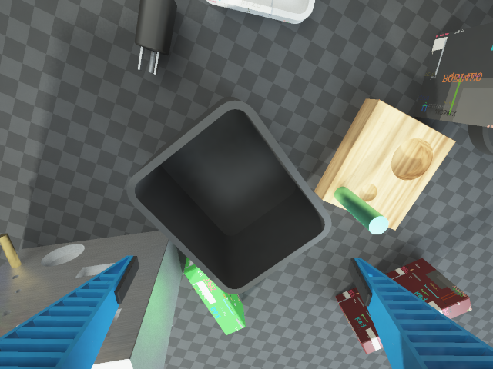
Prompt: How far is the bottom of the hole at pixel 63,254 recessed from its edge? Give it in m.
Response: Around 0.01 m.

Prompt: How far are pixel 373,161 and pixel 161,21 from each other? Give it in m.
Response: Around 0.22 m.

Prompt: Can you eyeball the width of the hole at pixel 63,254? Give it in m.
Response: Around 0.04 m.

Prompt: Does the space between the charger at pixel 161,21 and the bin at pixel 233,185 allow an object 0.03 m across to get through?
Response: Yes.

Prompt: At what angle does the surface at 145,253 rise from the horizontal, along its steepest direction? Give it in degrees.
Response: Around 90 deg.

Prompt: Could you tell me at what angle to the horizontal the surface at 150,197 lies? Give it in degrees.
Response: Around 90 deg.

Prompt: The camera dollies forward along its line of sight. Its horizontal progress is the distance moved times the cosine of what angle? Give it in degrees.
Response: Around 70 deg.

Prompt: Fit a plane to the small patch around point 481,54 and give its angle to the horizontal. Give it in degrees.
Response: Around 90 deg.

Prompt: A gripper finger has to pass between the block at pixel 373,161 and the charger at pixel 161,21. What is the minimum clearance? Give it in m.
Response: Around 0.19 m.

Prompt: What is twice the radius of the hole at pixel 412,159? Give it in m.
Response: Around 0.04 m.

